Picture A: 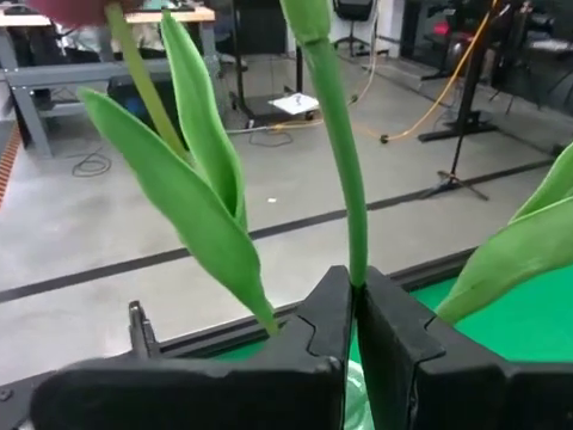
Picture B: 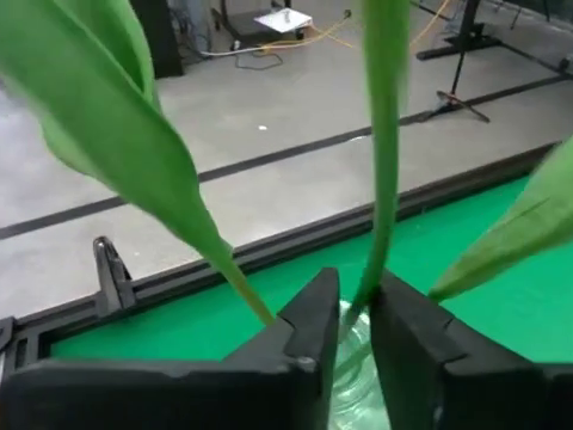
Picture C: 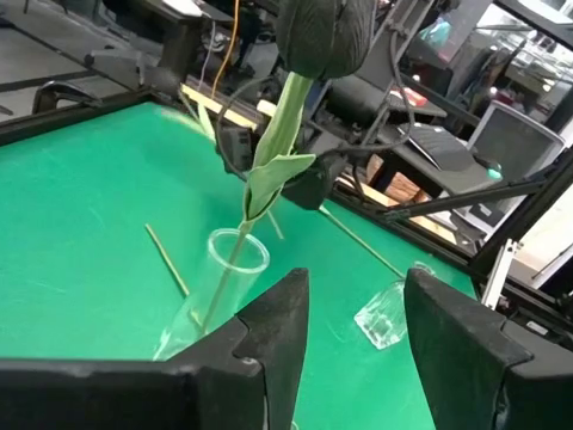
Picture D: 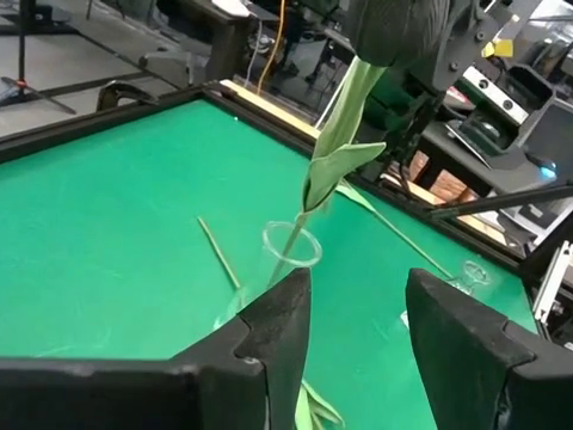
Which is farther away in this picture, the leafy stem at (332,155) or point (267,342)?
My answer is the leafy stem at (332,155).
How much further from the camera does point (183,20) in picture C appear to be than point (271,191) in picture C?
About 170 cm further away.
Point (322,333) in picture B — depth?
I'd say 7 cm.
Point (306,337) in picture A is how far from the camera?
The camera is 7 cm from point (306,337) in picture A.
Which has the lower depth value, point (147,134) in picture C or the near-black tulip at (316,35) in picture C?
The near-black tulip at (316,35) in picture C is in front.
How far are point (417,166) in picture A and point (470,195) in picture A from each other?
approx 44 cm
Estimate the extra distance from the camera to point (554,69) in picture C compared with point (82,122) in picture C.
Roughly 249 cm farther from the camera.
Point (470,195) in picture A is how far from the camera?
I'd estimate 224 cm.
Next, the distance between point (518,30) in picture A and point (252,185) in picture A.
Estimated: 169 cm.
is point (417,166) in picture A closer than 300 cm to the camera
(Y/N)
Y.
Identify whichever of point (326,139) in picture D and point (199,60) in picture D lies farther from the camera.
Point (199,60) in picture D lies farther out.
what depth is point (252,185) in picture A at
Maybe 235 cm.
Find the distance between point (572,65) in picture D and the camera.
I'd say 301 cm.
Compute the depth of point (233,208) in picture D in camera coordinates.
The camera is 54 cm from point (233,208) in picture D.
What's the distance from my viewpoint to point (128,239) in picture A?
193 cm.
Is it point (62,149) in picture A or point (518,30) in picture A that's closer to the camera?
Should be point (518,30) in picture A.
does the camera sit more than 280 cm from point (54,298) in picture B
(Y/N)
N.
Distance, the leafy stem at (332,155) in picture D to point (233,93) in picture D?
~70 cm
